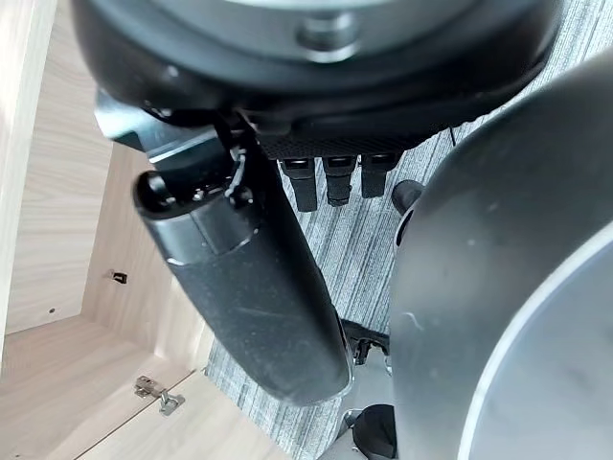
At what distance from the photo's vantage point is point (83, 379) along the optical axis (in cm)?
48.1

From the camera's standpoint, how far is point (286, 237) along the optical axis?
0.227 feet

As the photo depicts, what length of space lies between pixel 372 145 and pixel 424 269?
0.129 feet

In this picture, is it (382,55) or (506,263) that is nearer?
(382,55)

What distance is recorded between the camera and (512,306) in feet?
0.199

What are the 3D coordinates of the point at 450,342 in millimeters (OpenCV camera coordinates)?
(36, 26, 72)

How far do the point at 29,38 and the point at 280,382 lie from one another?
0.998ft

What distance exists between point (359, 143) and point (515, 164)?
0.038m

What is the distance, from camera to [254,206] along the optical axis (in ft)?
0.200

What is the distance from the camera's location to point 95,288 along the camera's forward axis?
0.619 m

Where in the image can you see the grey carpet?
(354, 249)

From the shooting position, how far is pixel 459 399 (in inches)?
2.71

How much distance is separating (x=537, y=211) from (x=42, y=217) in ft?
2.180

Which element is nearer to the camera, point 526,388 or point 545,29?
point 545,29

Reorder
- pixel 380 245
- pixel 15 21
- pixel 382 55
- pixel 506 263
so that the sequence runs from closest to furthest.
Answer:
pixel 382 55 → pixel 506 263 → pixel 15 21 → pixel 380 245

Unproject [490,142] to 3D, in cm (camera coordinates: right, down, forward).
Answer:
(5.3, -2.8, 8.2)

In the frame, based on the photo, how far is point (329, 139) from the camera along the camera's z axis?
0.196 ft

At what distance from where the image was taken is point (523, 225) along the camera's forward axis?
63 millimetres
